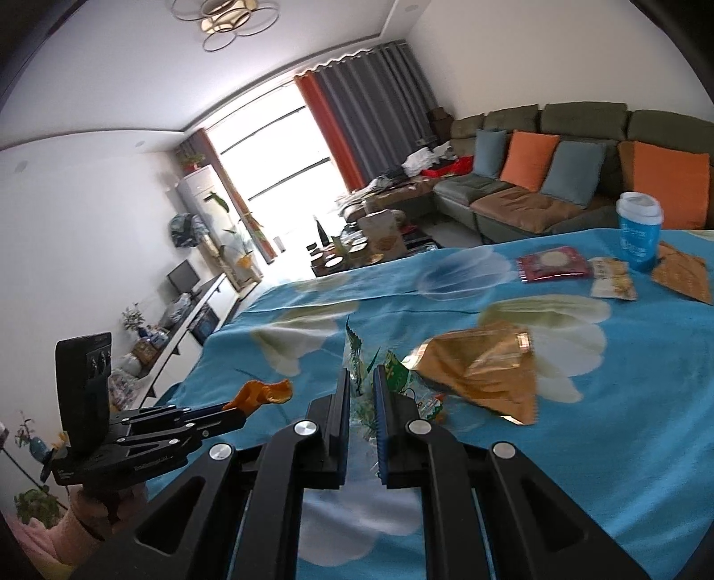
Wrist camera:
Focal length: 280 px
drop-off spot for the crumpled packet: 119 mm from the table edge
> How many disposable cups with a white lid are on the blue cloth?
Just one.
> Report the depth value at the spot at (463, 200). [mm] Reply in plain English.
Depth: 1632 mm.
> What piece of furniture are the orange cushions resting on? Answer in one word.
Sofa
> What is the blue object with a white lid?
It is a disposable cup.
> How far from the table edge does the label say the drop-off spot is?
119 mm
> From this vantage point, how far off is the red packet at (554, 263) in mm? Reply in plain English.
Depth: 244 mm.
